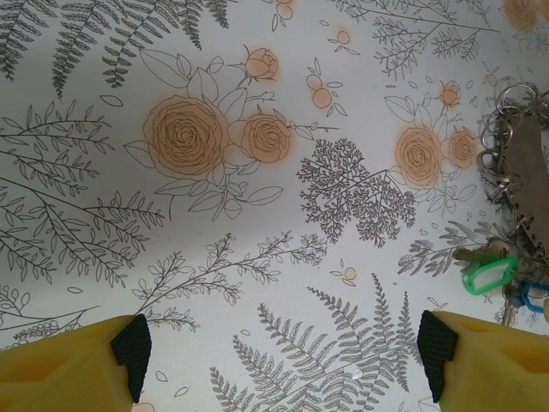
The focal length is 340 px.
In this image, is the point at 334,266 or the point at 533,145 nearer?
the point at 334,266

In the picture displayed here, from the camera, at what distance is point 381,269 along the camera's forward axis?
0.20 meters

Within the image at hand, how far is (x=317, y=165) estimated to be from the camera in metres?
0.19

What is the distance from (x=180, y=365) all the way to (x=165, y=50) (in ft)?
0.49

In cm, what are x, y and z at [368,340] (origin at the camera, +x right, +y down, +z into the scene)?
(5.4, 7.9, 19.6)

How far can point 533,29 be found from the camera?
0.27 m

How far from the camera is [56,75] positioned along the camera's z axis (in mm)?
142

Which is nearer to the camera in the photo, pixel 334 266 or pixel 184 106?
pixel 184 106

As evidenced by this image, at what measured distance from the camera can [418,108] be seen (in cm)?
21.9

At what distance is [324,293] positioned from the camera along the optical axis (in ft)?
0.61

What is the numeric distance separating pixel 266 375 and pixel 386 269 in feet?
0.30

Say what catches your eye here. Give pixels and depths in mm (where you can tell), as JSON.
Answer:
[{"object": "blue tag", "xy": [536, 296], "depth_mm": 253}, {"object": "keyring", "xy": [504, 129]}, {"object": "grey metal plate", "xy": [524, 184], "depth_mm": 252}]

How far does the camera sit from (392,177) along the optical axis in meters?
0.21

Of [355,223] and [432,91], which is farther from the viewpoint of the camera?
[432,91]

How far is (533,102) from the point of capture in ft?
0.88

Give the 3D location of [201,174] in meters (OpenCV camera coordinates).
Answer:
(-0.037, -0.016, 0.163)

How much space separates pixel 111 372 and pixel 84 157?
10.2 centimetres

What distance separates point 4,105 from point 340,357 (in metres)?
0.20
